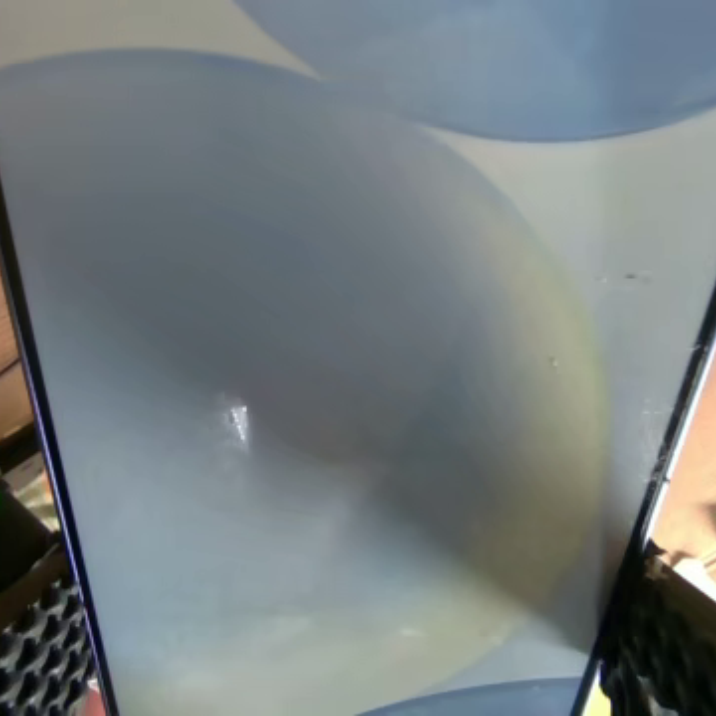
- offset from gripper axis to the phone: 0.2 in to the right, 2.2 in up.
